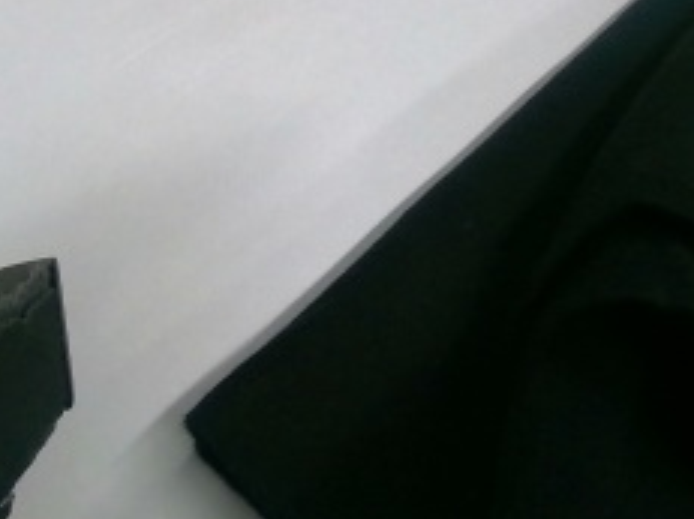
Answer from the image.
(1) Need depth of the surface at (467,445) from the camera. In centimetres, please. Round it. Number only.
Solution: 14
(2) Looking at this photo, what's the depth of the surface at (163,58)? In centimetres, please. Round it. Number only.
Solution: 18
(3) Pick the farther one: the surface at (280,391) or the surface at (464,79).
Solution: surface at (464,79)
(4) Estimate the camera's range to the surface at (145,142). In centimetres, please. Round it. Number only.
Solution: 17
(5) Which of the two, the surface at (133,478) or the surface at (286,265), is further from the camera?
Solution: surface at (286,265)
